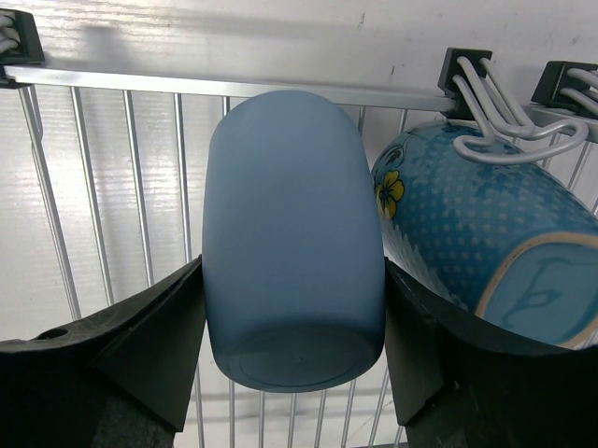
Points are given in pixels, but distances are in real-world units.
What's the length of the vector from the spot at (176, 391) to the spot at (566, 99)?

204 mm

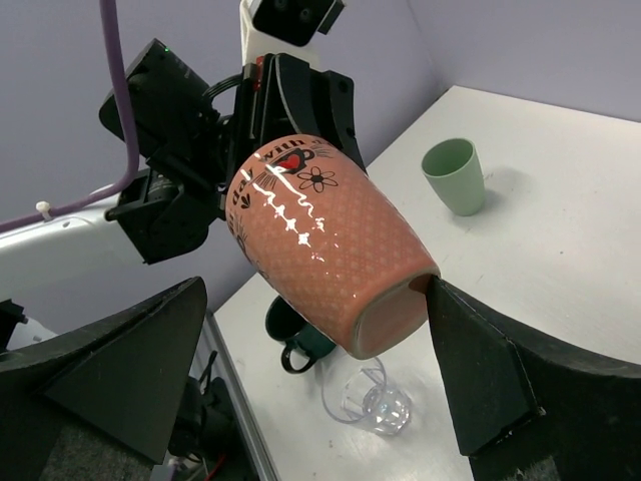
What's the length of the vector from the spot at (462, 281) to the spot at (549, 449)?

509 mm

